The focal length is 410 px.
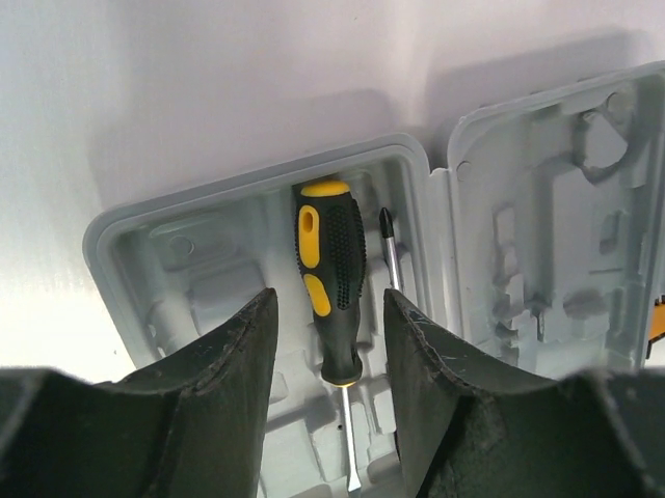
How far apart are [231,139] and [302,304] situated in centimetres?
7.3

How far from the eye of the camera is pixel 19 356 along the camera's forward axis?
0.494 feet

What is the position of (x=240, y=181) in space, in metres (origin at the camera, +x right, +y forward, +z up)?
(-0.033, 0.139, 0.024)

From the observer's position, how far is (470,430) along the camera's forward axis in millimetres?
55

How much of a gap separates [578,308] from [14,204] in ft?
0.852

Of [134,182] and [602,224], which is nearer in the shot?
[134,182]

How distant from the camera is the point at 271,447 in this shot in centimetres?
18.8

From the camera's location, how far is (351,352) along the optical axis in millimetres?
168

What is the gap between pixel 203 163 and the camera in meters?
0.148

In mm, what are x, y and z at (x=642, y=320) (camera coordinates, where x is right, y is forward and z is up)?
(176, 229, -40)

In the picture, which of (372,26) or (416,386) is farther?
(372,26)

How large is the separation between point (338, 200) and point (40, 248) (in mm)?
106

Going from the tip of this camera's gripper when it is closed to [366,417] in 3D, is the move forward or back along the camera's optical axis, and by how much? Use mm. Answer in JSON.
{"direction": "forward", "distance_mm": 43}

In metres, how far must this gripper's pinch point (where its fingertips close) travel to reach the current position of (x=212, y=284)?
0.045

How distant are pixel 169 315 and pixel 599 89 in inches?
7.94

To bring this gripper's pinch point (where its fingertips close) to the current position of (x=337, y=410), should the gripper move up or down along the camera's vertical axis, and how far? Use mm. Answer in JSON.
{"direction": "down", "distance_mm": 56}

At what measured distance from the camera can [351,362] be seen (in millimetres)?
169

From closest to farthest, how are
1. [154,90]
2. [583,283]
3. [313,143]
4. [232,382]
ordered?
[232,382]
[154,90]
[313,143]
[583,283]

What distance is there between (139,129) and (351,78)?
0.258 feet

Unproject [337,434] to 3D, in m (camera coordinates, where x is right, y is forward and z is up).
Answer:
(0.001, 0.190, -0.087)

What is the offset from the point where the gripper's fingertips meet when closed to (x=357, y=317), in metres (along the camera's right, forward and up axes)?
(0.011, 0.015, -0.009)

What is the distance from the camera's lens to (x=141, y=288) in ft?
0.494

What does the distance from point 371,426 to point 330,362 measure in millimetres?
52

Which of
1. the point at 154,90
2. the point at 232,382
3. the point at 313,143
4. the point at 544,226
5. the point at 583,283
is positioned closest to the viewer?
the point at 232,382

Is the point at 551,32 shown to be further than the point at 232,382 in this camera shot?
Yes

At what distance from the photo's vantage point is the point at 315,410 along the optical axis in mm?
191

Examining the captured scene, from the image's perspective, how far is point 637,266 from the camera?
22.0 centimetres
